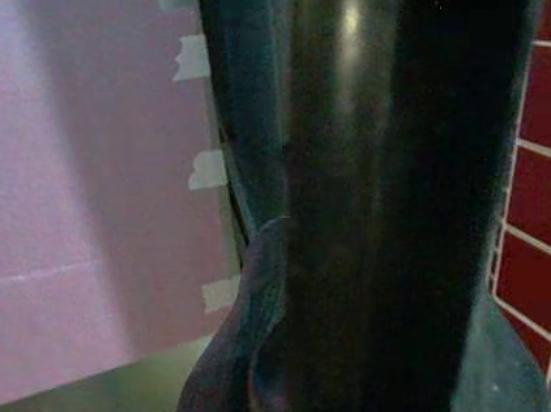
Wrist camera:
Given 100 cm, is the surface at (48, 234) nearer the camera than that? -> yes
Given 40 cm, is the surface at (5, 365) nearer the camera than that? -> no
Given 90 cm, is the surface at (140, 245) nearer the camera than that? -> yes
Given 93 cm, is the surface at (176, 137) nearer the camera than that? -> yes
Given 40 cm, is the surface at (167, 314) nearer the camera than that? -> no
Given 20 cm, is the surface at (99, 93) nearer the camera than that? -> no
